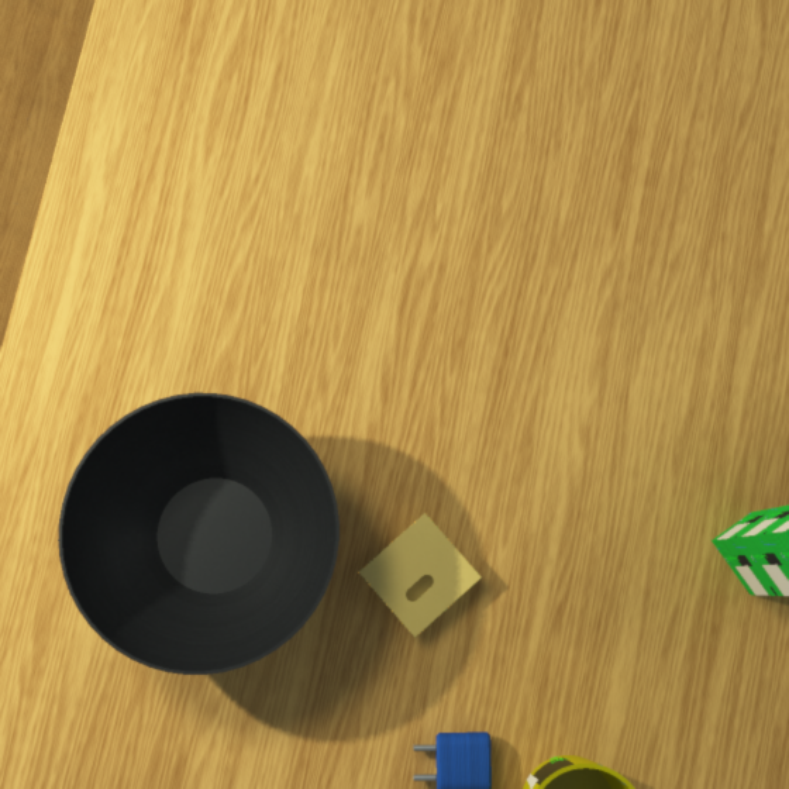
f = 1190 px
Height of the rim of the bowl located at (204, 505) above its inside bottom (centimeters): 7.0 cm
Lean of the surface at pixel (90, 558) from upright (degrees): 31°
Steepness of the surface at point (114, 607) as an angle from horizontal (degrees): 58°
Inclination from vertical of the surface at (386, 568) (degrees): 90°
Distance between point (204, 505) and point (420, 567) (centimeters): 15.4 cm
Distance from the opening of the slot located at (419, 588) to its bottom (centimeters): 1.0 cm
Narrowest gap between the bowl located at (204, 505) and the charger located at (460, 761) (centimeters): 12.1 cm
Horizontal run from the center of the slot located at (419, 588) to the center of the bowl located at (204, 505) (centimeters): 14.4 cm
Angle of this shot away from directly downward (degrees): 9°
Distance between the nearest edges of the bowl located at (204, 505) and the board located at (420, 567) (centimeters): 3.8 cm
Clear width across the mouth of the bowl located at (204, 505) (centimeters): 17.1 cm
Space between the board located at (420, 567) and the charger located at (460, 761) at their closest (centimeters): 6.4 cm
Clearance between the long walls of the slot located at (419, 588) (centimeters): 0.9 cm
